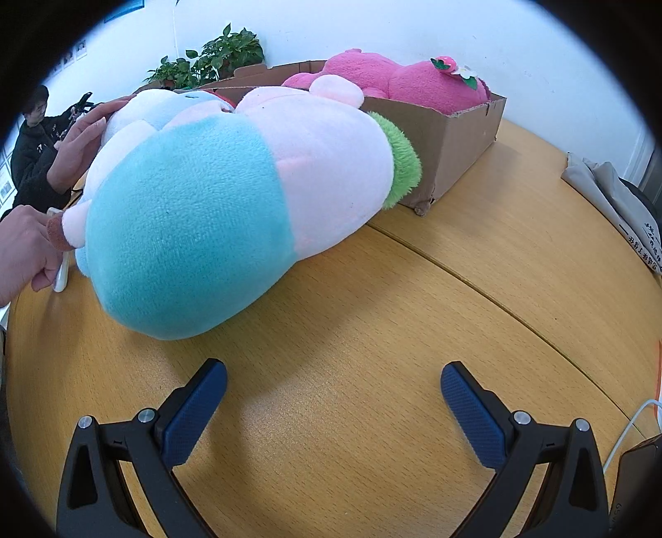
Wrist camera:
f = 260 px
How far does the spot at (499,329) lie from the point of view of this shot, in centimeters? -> Seen from the camera, the spot at (499,329) lies at a depth of 12.5 cm.
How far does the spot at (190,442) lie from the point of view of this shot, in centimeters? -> Seen from the camera, the spot at (190,442) lies at a depth of 6.6 cm.
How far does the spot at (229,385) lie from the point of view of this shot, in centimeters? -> Seen from the camera, the spot at (229,385) lies at a depth of 10.8 cm.
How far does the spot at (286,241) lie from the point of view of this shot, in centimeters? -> Seen from the camera, the spot at (286,241) lies at a depth of 9.5 cm.
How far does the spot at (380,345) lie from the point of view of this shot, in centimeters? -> Seen from the camera, the spot at (380,345) lies at a depth of 12.2 cm.
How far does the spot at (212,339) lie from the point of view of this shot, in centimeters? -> Seen from the camera, the spot at (212,339) lies at a depth of 12.3 cm.
